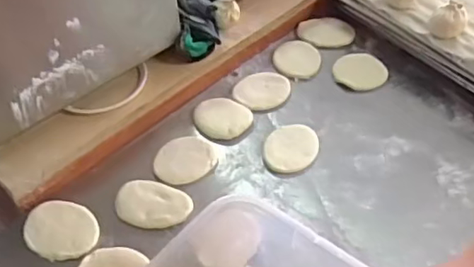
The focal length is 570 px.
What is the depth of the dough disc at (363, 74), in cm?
92.1
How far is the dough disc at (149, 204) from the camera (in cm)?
74.0
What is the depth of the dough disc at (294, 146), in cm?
81.1
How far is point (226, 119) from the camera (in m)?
0.84
